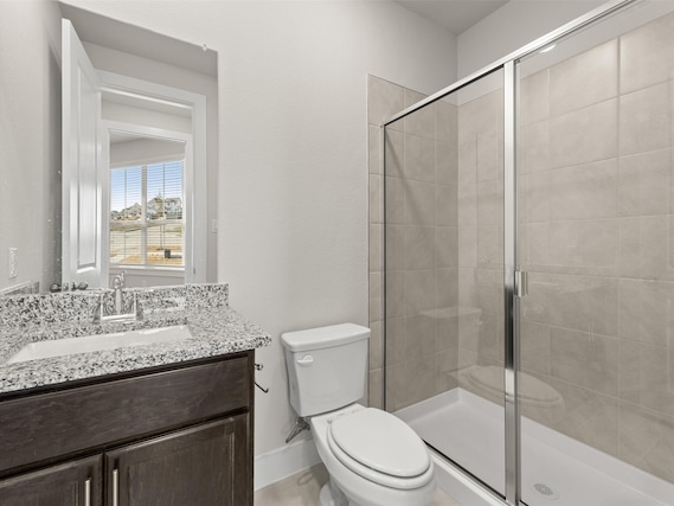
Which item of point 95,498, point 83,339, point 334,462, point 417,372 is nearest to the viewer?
point 95,498

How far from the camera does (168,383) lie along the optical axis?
0.87 m

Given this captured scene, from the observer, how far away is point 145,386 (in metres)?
0.84

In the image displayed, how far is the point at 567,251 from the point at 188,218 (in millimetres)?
1732

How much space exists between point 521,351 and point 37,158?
6.74ft

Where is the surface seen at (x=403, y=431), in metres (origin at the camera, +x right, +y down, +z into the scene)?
(0.26, 0.72, 1.34)

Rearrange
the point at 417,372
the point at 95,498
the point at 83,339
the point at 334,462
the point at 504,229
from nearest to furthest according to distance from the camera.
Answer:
1. the point at 95,498
2. the point at 83,339
3. the point at 334,462
4. the point at 504,229
5. the point at 417,372

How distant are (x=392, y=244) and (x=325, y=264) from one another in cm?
46

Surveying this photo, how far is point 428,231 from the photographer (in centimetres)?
193

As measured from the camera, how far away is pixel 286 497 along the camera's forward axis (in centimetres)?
155

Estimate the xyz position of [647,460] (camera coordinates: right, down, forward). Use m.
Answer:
(1.35, 0.91, 1.48)

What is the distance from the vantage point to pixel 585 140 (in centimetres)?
154

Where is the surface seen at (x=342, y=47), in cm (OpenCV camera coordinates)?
(3, -115, 186)

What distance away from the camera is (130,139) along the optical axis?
1346mm

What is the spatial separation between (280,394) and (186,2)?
184 centimetres

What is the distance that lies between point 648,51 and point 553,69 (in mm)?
344

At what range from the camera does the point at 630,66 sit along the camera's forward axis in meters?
1.43

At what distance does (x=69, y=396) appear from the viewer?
758 mm

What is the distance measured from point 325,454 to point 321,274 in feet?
2.74

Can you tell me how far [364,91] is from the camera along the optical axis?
195cm

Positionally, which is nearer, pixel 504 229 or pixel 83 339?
pixel 83 339

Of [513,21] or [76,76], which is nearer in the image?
[76,76]
